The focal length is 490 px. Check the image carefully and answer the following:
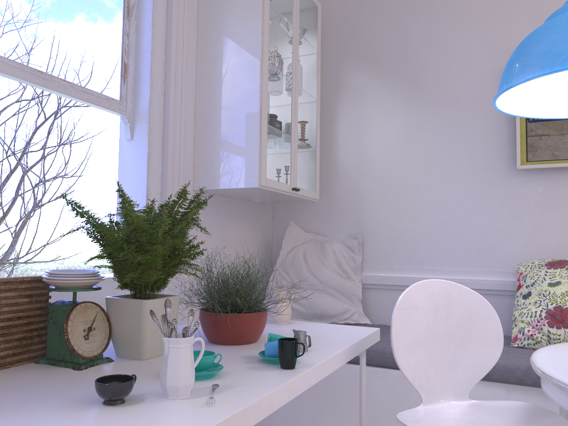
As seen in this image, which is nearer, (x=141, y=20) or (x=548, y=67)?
(x=548, y=67)

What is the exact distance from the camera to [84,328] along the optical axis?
134 cm

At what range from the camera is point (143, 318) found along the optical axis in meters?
1.38

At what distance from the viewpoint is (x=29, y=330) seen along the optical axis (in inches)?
53.4

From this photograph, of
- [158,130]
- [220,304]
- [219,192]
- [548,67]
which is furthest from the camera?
[219,192]

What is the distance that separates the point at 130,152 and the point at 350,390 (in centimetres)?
155

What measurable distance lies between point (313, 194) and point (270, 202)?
1.15ft

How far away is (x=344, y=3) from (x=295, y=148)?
1.20 metres

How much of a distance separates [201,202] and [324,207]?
6.05 feet

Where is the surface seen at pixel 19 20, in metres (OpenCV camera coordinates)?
(-0.99, -0.72, 1.84)

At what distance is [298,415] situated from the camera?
246 cm

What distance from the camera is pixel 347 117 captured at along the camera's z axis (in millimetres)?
3239

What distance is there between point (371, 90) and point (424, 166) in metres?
0.61

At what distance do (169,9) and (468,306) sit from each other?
1.96 meters

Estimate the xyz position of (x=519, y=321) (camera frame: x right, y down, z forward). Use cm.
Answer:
(113, 52, 237)

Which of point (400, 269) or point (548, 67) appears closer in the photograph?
point (548, 67)

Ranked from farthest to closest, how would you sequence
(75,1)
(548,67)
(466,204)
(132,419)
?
1. (466,204)
2. (75,1)
3. (548,67)
4. (132,419)

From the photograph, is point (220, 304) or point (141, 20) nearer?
point (220, 304)

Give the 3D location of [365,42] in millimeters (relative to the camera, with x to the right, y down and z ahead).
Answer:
(532, -1117, 3222)

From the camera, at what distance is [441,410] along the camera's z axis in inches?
62.2

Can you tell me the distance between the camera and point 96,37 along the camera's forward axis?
218 cm

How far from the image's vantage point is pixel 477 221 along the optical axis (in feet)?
9.38

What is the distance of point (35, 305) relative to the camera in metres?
1.36
